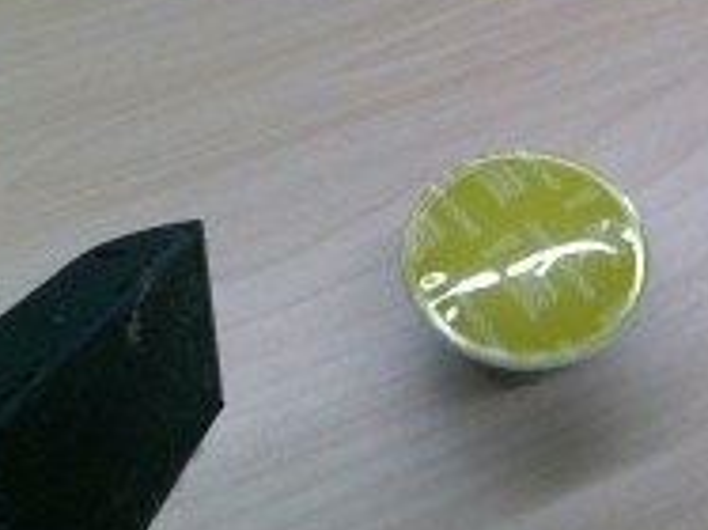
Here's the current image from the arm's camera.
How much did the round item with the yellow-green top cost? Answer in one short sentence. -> The photo doesn't show its price, so I can't tell.
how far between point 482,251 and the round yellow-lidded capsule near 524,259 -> ~0.008m
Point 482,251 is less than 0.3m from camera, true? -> Yes
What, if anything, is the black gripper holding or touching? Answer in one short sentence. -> The visible part of the gripper isn't holding or touching anything.
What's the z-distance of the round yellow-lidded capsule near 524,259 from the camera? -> ~0.161m
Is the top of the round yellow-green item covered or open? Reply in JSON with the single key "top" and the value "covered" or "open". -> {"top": "covered"}
